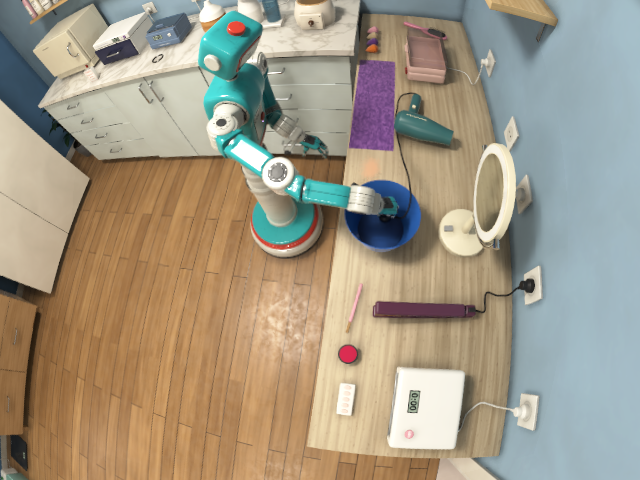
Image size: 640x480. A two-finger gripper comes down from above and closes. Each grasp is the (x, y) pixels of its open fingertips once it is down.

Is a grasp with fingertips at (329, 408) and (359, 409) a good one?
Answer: Yes

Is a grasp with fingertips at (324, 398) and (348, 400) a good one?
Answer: No

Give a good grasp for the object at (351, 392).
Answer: [[333, 397], [358, 400]]

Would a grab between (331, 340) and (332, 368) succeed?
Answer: No

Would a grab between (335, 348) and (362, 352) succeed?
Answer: Yes

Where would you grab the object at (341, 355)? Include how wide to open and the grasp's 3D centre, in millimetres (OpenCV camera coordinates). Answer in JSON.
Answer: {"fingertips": [[335, 354], [361, 354]], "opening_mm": 69, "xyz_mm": [74, 298, 784]}

